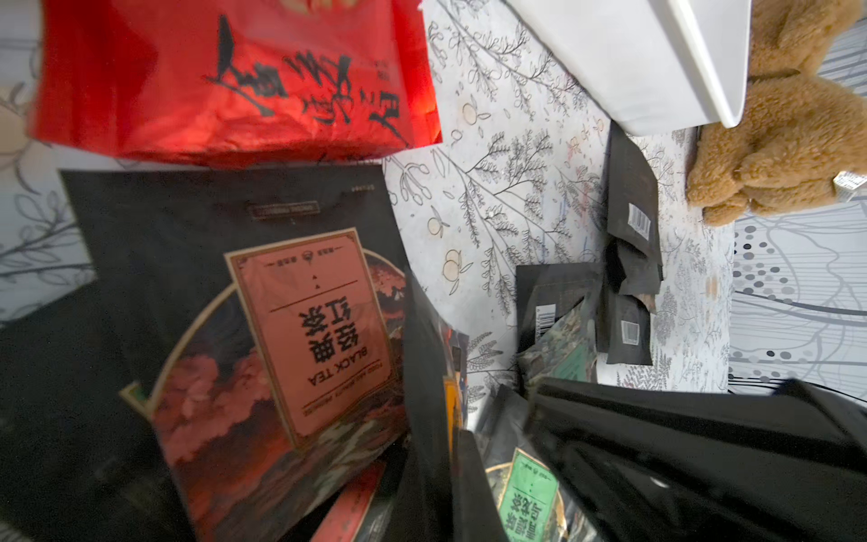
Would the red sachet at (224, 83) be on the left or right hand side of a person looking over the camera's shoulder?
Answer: Left.
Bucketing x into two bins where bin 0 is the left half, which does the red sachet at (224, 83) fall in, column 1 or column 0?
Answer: Column 0.
